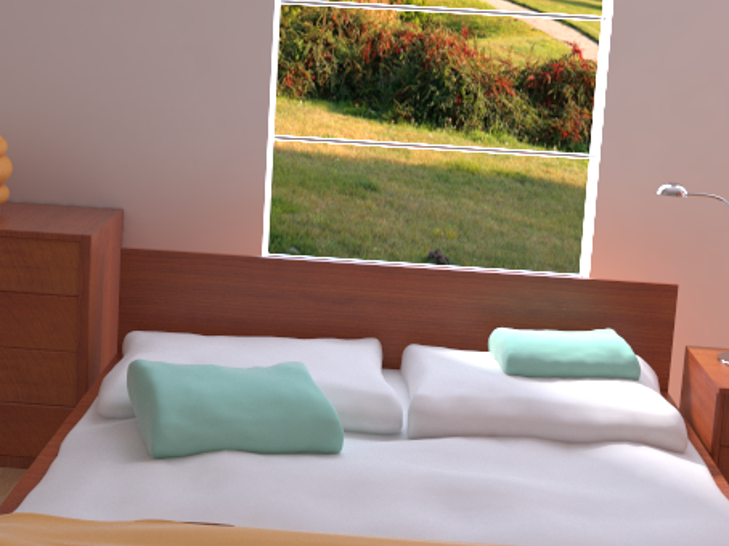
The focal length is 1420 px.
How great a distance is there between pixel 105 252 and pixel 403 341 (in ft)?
2.65

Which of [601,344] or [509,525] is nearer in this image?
[509,525]

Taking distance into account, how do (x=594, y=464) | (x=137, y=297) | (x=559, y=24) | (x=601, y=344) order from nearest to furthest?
(x=594, y=464) → (x=601, y=344) → (x=137, y=297) → (x=559, y=24)

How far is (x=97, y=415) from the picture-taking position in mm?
3129

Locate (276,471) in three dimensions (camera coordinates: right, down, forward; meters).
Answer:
(-0.17, 0.39, 2.80)

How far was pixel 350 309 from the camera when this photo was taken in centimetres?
368

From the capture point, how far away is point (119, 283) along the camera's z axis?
3685 mm

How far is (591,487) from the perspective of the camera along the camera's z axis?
2.92m

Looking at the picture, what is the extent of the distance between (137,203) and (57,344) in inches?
20.5

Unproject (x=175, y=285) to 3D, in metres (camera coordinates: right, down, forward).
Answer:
(-0.49, 0.03, 3.68)

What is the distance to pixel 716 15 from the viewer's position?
148 inches

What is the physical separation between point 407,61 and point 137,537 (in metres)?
3.74

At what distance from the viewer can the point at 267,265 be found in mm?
3665

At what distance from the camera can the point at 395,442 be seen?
10.0 ft

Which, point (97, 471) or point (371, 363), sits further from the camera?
point (371, 363)

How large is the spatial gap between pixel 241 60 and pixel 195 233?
0.50 metres

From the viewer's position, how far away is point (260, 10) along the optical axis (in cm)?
378

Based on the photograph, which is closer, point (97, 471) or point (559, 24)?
point (97, 471)

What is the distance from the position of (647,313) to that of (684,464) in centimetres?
69

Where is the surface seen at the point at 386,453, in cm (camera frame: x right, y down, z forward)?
(4, 37, 298)

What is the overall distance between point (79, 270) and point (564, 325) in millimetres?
1236

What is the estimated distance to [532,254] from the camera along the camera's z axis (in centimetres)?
602

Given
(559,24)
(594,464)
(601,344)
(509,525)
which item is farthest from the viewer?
(559,24)
